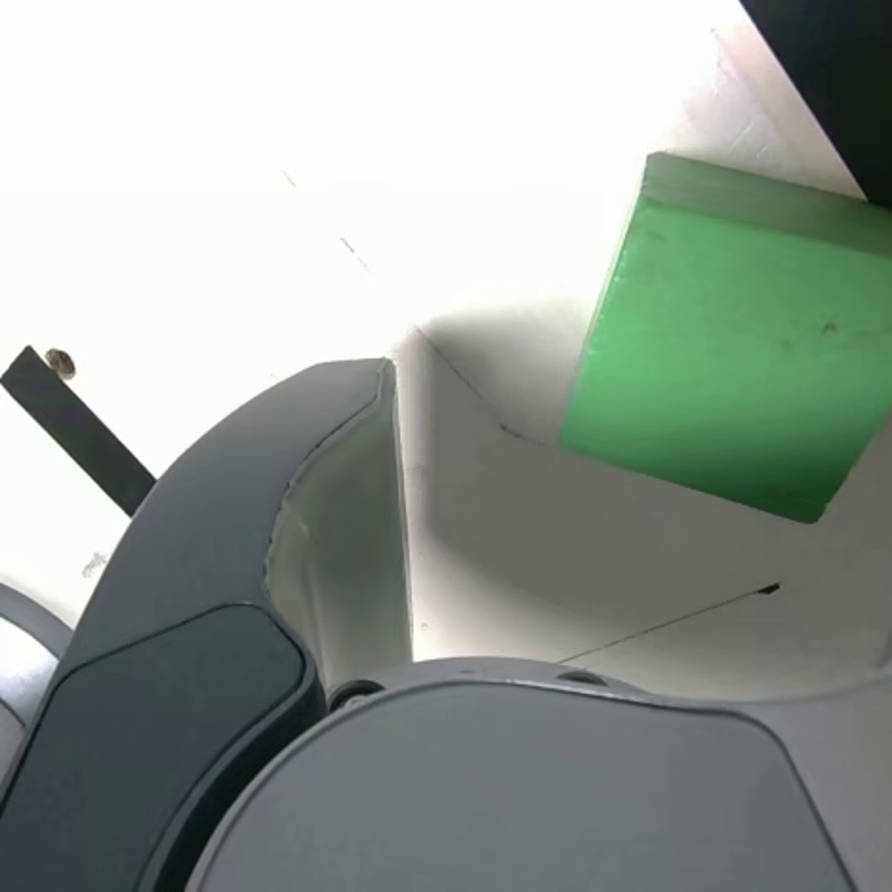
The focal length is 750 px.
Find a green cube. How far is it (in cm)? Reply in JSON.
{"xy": [776, 340], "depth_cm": 9.9}
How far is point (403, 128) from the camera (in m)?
0.141
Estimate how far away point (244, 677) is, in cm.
6.7
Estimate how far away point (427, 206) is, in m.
0.147
